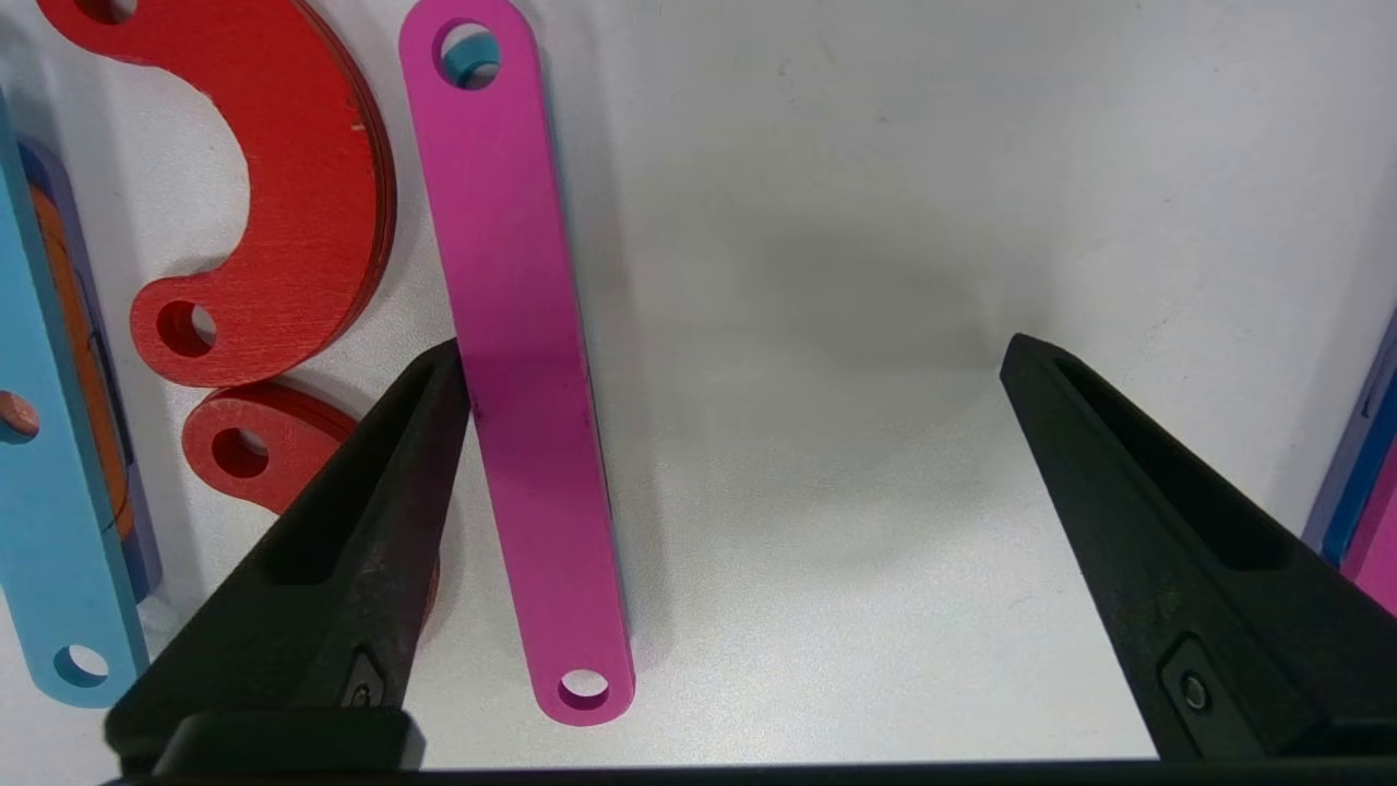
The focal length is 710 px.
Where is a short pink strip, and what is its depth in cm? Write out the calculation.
Position in the image: (524, 372)
Edges: (464, 371), (584, 347)
Apparent size = √((584 - 464)² + (371 - 347)²) = 122 px
True size ≈ 2.0 cm
Depth = focal length × true size / apparent size = 710 × 2.0 / 122 = 11.6 cm
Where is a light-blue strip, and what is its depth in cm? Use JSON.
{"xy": [48, 469], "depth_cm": 12.0}
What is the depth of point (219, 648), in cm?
6.7
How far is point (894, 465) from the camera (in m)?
0.134
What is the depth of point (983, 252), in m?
0.122
